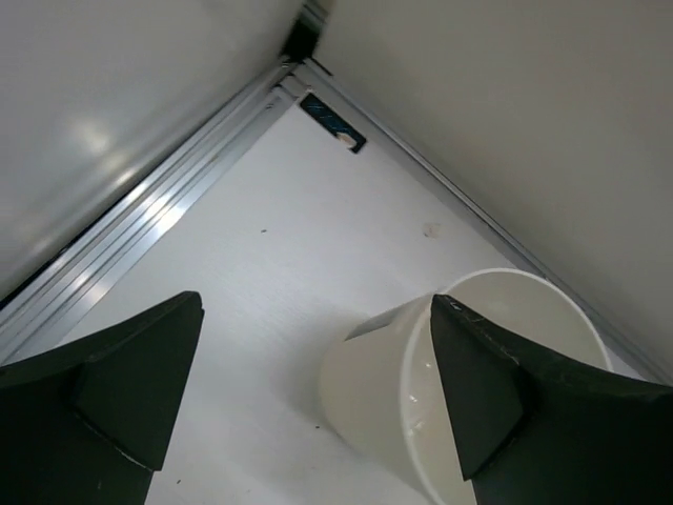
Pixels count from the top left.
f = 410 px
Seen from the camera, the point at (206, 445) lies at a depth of 0.443 m.
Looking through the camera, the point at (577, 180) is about 0.510 m away.
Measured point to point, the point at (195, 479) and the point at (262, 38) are 0.524 m apart.
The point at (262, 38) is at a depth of 0.523 m.
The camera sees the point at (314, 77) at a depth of 0.625 m.
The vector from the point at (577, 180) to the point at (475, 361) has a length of 0.505 m.
